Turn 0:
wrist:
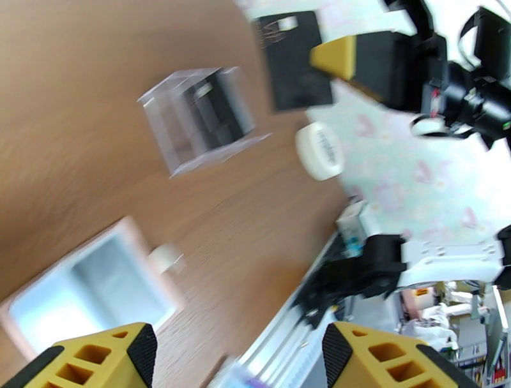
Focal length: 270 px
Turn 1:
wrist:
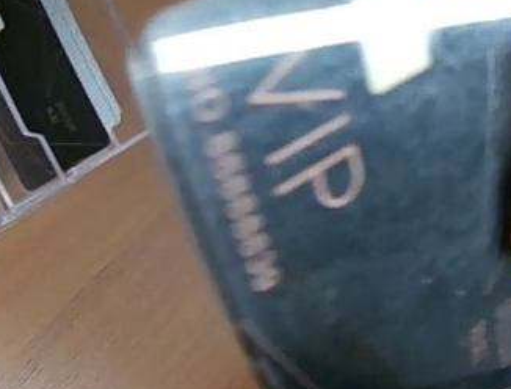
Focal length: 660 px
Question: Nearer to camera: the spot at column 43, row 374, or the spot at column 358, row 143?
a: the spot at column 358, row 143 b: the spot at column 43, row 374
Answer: a

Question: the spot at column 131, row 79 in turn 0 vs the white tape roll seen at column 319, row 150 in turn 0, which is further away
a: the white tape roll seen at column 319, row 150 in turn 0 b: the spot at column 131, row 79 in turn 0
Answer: a

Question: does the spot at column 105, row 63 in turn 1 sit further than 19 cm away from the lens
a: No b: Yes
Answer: b

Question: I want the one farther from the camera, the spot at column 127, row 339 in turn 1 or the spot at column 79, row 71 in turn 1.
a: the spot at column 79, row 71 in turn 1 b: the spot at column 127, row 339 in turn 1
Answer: b

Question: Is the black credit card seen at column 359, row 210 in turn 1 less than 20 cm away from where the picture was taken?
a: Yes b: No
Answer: a

